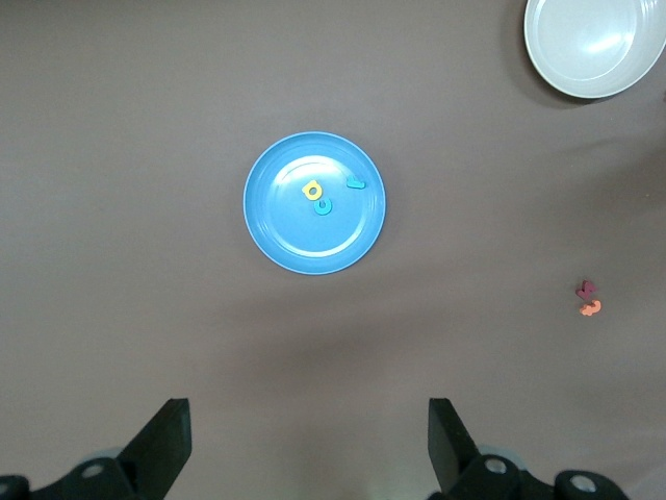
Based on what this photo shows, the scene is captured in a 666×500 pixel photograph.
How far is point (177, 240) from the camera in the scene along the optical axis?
585 millimetres

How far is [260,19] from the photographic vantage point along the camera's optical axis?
541mm

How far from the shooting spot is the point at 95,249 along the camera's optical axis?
1.917 ft

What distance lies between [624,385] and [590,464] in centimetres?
14.4

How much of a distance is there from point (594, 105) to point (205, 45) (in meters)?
0.552

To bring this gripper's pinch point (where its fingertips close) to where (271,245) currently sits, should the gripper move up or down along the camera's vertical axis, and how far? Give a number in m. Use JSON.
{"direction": "up", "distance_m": 0.075}

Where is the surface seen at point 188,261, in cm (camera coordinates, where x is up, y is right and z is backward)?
(-1.1, -21.6, -59.1)

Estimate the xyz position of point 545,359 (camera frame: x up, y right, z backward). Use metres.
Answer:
(-0.165, 0.329, -0.630)

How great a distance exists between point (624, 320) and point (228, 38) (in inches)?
28.34

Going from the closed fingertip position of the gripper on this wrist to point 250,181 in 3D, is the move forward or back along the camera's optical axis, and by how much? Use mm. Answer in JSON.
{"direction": "forward", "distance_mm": 390}

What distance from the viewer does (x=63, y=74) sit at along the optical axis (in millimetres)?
546

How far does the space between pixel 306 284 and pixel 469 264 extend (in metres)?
0.246

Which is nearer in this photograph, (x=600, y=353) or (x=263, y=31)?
(x=263, y=31)

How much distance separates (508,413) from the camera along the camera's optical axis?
0.642 metres

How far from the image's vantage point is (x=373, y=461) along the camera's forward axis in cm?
65.0

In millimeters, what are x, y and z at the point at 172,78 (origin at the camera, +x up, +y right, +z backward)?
(242, -225, -550)

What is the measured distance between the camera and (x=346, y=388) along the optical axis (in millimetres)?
628

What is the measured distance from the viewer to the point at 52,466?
2.092 feet

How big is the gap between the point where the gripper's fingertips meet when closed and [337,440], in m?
0.532

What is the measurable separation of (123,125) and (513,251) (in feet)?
1.937

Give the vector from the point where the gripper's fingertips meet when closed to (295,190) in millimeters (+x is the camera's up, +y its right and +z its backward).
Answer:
(153, -48, -406)

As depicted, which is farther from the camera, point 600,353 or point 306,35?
point 600,353

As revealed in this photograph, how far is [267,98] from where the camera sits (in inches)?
21.95

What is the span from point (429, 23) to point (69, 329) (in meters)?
0.683

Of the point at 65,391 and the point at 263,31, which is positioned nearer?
the point at 263,31
